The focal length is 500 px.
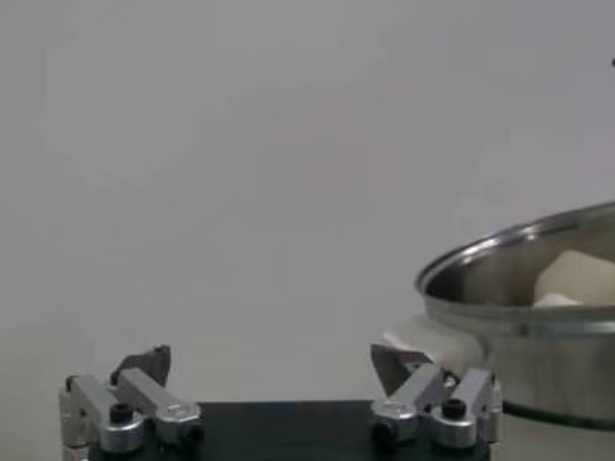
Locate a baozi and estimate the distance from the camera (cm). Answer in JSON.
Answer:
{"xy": [585, 275], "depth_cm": 45.6}

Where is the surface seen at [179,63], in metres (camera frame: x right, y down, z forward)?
(-0.163, -0.211, 0.622)

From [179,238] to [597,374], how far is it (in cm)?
47.8

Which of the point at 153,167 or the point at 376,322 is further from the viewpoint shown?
the point at 376,322

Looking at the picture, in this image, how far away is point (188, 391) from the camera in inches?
25.67

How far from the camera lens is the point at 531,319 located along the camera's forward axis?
308mm

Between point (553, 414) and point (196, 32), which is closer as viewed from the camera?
point (553, 414)

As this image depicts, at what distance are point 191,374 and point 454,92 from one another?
506 millimetres

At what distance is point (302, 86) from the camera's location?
25.55 inches

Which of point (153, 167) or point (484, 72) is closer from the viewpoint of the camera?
point (153, 167)

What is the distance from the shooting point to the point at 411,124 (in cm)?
67.5

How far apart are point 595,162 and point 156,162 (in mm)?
579

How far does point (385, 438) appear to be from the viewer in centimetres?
15.5

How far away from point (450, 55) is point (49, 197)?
549 millimetres

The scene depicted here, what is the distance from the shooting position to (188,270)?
641 millimetres

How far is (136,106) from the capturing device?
0.616 m

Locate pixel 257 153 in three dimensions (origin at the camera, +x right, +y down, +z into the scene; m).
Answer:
(-0.067, -0.099, 0.645)

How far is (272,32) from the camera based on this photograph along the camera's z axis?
63.8cm

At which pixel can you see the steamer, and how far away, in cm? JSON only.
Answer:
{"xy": [608, 371], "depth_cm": 28.9}
